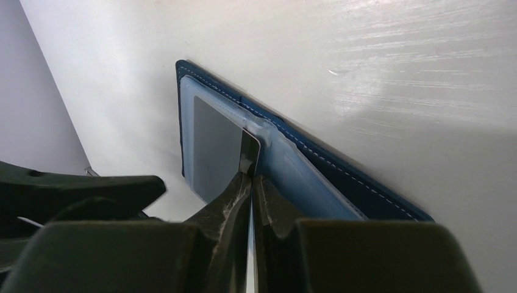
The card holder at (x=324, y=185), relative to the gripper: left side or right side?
right
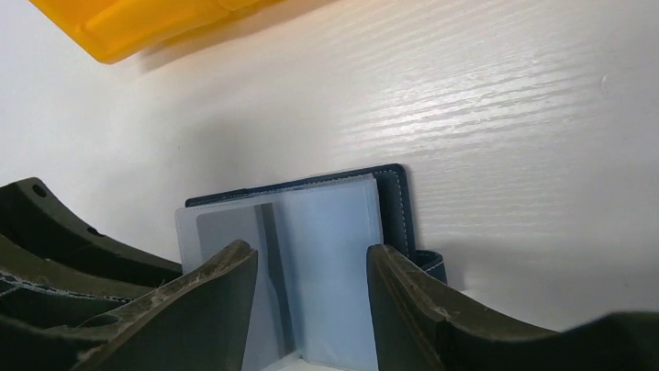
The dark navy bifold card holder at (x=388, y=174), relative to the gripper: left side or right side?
right
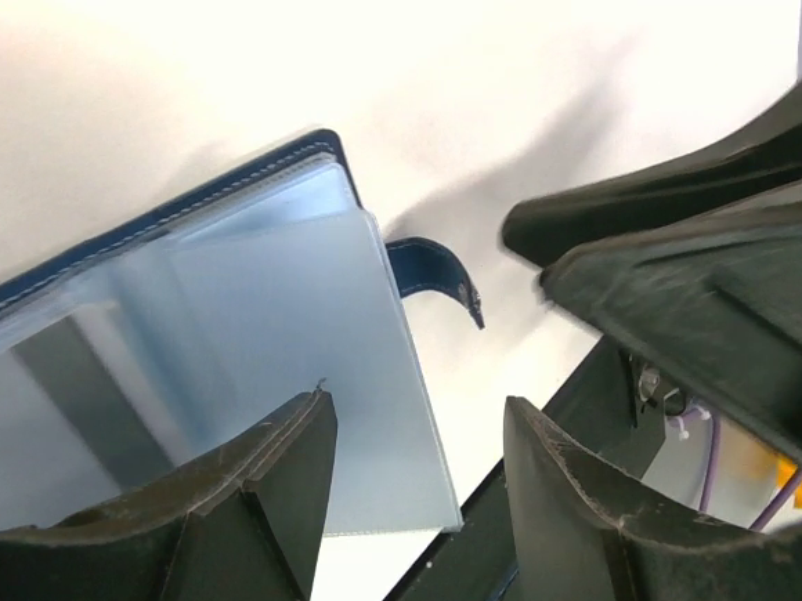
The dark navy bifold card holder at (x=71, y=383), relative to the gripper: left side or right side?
left
